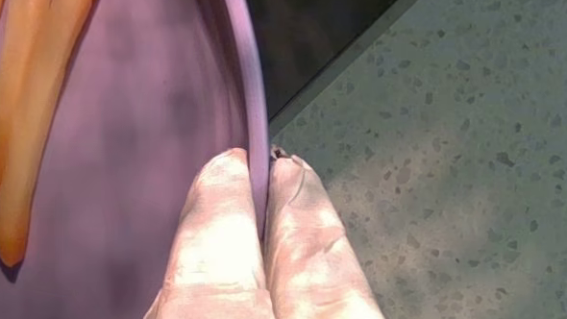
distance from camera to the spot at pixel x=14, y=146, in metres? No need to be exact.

0.16

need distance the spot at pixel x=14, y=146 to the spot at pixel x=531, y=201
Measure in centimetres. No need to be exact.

15

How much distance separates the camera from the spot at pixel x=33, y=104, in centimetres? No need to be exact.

15

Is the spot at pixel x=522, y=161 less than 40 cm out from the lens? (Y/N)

Y.

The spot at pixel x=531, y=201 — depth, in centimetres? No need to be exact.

19

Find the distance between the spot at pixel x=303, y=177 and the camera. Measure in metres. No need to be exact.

0.11

